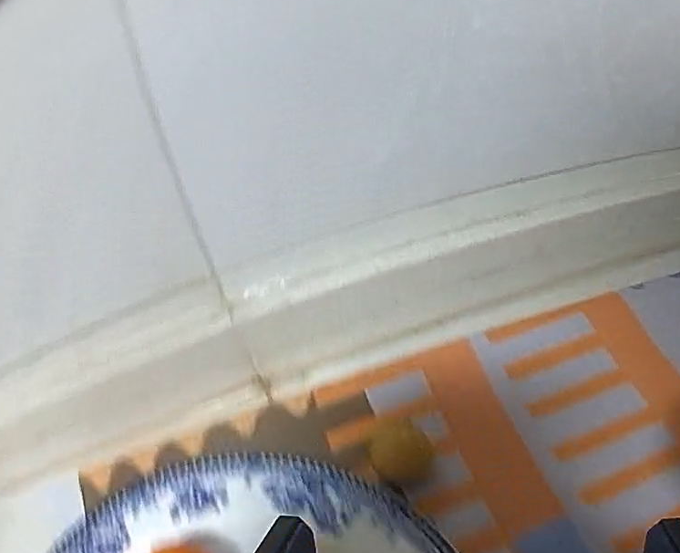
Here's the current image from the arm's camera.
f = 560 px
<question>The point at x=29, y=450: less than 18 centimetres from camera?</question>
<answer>nope</answer>
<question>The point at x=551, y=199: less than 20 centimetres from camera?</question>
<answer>nope</answer>
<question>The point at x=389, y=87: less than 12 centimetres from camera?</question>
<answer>nope</answer>
